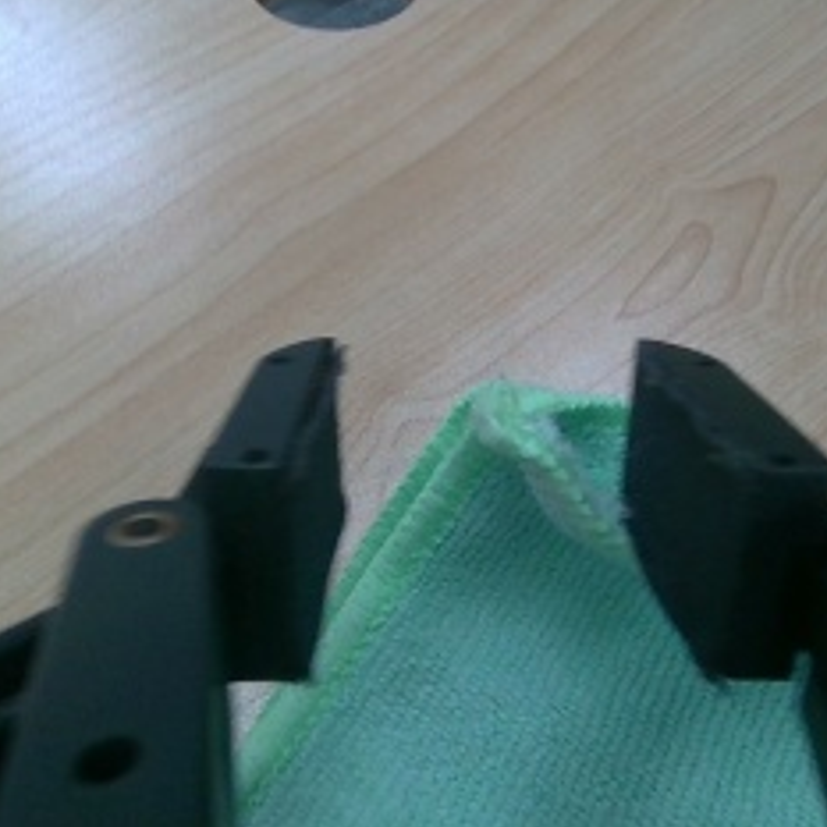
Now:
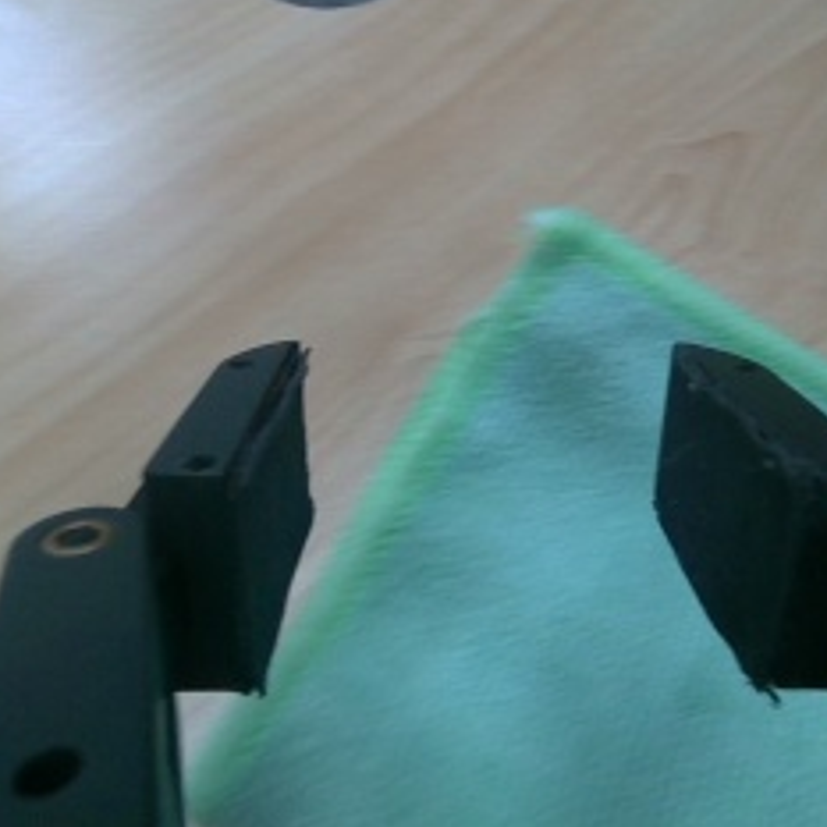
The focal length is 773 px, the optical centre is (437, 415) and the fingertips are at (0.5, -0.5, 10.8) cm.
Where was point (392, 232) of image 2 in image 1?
[388, 278]
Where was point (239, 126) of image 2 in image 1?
[235, 154]
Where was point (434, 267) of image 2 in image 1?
[432, 320]
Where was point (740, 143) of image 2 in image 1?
[768, 190]
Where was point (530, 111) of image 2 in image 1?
[543, 149]
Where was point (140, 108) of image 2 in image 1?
[136, 130]
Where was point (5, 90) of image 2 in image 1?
[8, 99]
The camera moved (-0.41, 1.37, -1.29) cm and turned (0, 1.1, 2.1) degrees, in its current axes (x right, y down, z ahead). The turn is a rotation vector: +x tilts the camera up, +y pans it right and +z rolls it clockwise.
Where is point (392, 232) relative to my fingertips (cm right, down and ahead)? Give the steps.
Same point in image 1: (388, 278)
Lens distortion: small
With the camera's turn undone = (388, 278) rotated by (0, -1.1, -2.1) degrees = (368, 280)
Disparity in y = 280 - 232 = 48 px
Pixels from centre = 280 - 415 = -135 px
Depth = (focal length × move down - pixels from centre × move ahead) / disparity = (773 × 1.37 - (-135) × (-1.29)) / 48 = (1059.01 - 174.15) / 48 = 884.86 / 48 = 18.4 cm
Right of the camera = (x - centre x) × depth / focal length = (392 - 437) × 18.4 / 773 = -1.1 cm
Down from the camera = (y - centre y) × depth / focal length = (232 - 415) × 18.4 / 773 = -4.4 cm
From the fingertips = (right, down, depth) - fingertips = (-1.1, -4.4, 18.4) - (0.5, -0.5, 10.8) = (-1.6, -3.9, 7.6) cm
Between the fingers? no
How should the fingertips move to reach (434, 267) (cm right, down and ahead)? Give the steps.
Same point in image 1: (432, 320)
Lens distortion: small
With the camera's turn undone = (432, 320) rotated by (0, -1.1, -2.1) degrees = (414, 320)
Disparity in y = 320 - 267 = 53 px
Pixels from centre = 320 - 415 = -95 px
Depth = (focal length × move down - pixels from centre × move ahead) / disparity = (773 × 1.37 - (-95) × (-1.29)) / 53 = (1059.01 - 122.55) / 53 = 936.46 / 53 = 17.7 cm
Right of the camera = (x - centre x) × depth / focal length = (434 - 437) × 17.7 / 773 = -0.1 cm
Down from the camera = (y - centre y) × depth / focal length = (267 - 415) × 17.7 / 773 = -3.4 cm
From the fingertips = (right, down, depth) - fingertips = (-0.1, -3.4, 17.7) - (0.5, -0.5, 10.8) = (-0.6, -2.9, 6.9) cm
Between the fingers? no
